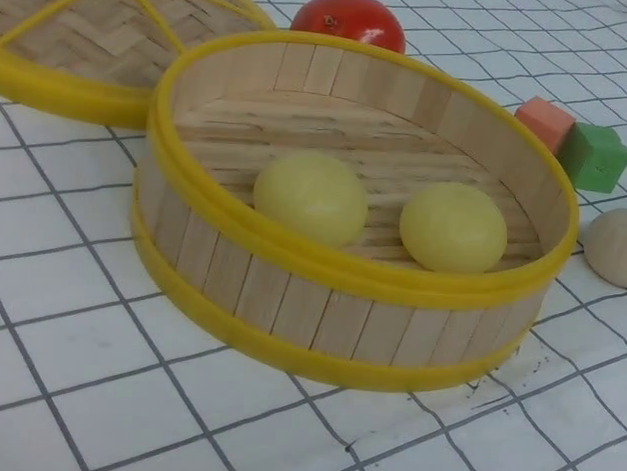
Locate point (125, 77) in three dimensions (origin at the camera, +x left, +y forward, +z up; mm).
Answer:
(103, 515, 87)

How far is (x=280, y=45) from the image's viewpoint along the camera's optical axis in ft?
1.657

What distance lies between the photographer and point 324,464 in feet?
1.203

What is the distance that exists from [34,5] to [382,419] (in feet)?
1.029

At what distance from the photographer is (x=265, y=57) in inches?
19.85

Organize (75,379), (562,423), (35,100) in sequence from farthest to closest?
1. (35,100)
2. (562,423)
3. (75,379)

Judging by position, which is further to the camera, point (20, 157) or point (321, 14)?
point (321, 14)

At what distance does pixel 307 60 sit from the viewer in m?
0.520

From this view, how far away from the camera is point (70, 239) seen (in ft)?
1.412

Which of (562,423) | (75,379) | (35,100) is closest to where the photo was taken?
(75,379)

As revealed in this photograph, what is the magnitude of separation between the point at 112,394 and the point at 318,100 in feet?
0.768

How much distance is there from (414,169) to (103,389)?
22.1 cm

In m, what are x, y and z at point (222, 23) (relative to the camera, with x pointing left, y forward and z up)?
(0.057, 0.580, 0.134)

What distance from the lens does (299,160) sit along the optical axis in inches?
16.54

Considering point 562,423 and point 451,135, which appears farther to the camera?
point 451,135

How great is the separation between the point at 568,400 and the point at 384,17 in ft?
0.878

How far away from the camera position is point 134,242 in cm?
44.1

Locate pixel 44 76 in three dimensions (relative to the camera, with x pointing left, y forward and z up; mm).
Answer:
(140, 496, 84)

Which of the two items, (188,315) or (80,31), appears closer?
(188,315)

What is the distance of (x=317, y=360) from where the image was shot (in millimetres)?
396

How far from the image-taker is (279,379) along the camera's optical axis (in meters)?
0.397

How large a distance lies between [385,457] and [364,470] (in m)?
0.013

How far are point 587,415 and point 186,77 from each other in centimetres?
25.7
